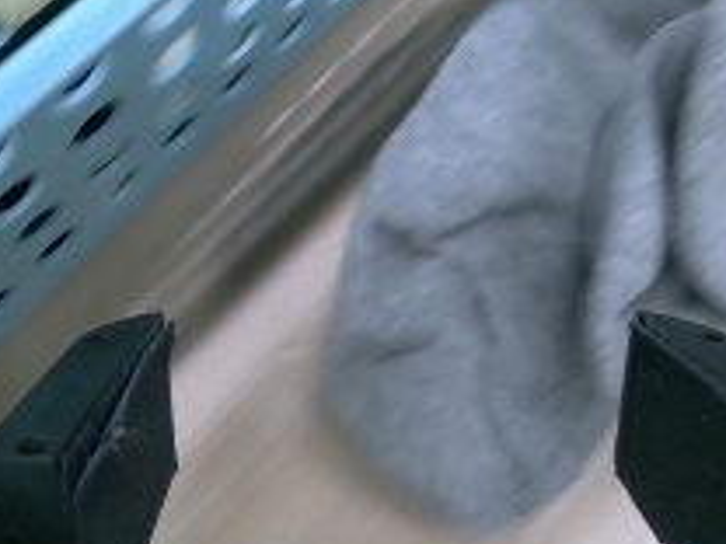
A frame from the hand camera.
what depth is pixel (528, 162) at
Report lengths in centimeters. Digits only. 15.0
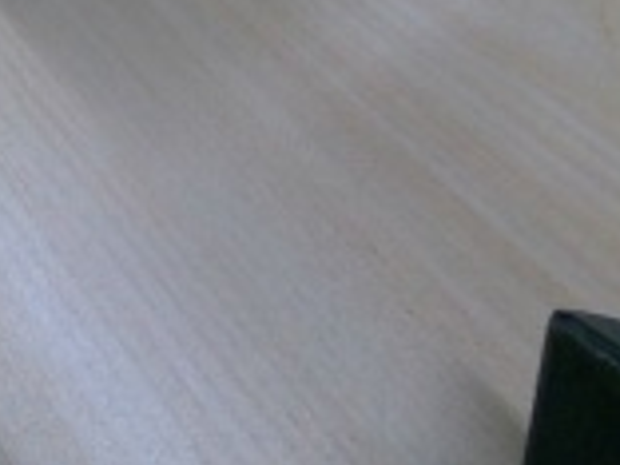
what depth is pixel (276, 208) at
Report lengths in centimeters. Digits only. 12.4
